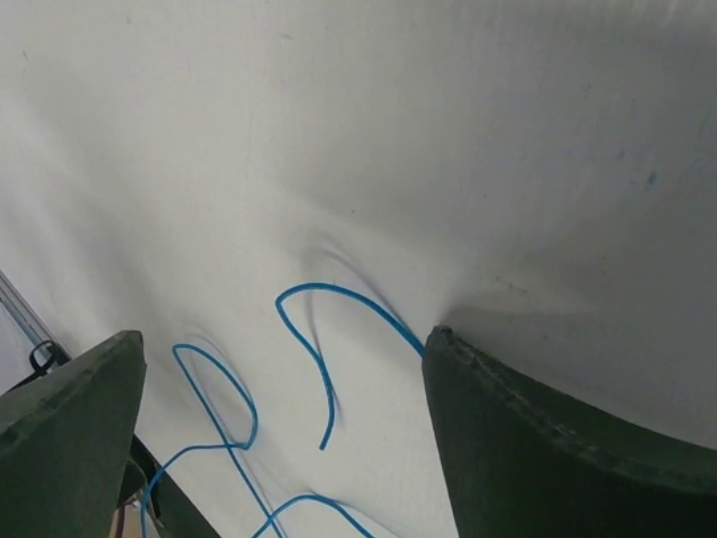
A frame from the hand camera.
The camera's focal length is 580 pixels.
Tell me the distance from the camera to the spot at <12, 219>.
Answer: The spot at <12, 219> has a depth from the camera of 45.8cm.
Tell me the distance from the camera to the spot at <610, 417>.
Answer: The spot at <610, 417> has a depth from the camera of 9.3cm.
Tell me the distance from the camera to the spot at <86, 44>.
Answer: The spot at <86, 44> has a depth from the camera of 23.4cm.
Tell me the distance from the camera to the spot at <230, 533>.
Answer: The spot at <230, 533> has a depth from the camera of 33.7cm.
Tell me the distance from the camera to the spot at <600, 189>.
Answer: The spot at <600, 189> has a depth from the camera of 10.9cm.
Tell me the distance from the camera to the spot at <159, 522>.
Answer: The spot at <159, 522> has a depth from the camera of 45.6cm.
I want to know how far the spot at <81, 71> is from the camera.
Answer: In camera coordinates, the spot at <81, 71> has a depth of 24.8cm.
